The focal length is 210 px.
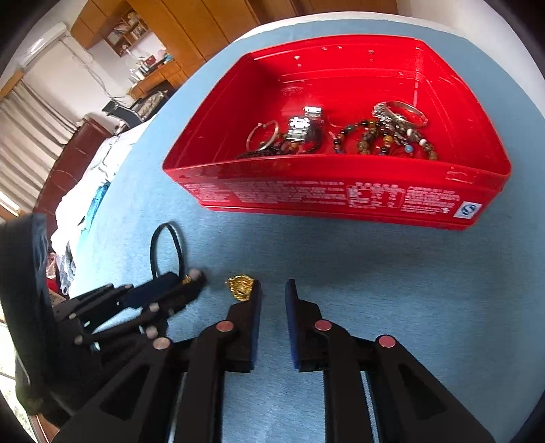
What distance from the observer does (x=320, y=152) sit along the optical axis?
0.180 m

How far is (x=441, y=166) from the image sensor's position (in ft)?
0.228

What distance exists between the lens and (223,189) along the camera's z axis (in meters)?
0.149

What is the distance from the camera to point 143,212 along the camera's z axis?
9.82 inches

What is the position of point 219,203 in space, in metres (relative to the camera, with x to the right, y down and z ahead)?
(-0.046, -0.024, 0.176)

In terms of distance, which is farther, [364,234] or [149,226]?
[149,226]

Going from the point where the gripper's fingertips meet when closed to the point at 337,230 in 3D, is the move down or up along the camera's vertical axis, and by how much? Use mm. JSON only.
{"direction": "up", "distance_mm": 37}

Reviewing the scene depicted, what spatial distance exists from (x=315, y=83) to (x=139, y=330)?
326mm

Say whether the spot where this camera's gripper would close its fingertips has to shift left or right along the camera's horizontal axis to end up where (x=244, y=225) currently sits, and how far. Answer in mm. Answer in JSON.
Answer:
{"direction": "left", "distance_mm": 24}

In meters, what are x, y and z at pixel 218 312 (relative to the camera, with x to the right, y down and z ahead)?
(-0.042, 0.064, 0.153)

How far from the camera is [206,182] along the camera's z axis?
5.72 inches

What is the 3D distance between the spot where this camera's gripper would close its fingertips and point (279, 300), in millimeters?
17

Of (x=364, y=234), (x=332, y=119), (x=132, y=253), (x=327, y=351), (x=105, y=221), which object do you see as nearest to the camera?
(x=327, y=351)

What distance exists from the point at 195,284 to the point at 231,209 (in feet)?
0.234

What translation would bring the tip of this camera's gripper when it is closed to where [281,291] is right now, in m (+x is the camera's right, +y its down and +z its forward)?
(0.005, 0.006, 0.014)

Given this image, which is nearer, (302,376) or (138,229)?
(302,376)

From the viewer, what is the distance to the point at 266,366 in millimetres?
123

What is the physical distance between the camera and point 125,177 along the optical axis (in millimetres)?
341

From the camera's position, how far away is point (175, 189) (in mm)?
238

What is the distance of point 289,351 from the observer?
12.3 centimetres

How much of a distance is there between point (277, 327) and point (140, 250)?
19.3cm

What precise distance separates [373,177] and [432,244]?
0.073m

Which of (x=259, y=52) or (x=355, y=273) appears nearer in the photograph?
(x=355, y=273)

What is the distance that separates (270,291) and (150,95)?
2539mm

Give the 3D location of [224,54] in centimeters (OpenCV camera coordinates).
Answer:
(-15.8, -58.8, 49.6)

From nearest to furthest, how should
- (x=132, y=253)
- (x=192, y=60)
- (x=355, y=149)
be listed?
(x=355, y=149) → (x=132, y=253) → (x=192, y=60)

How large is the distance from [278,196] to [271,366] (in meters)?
0.118
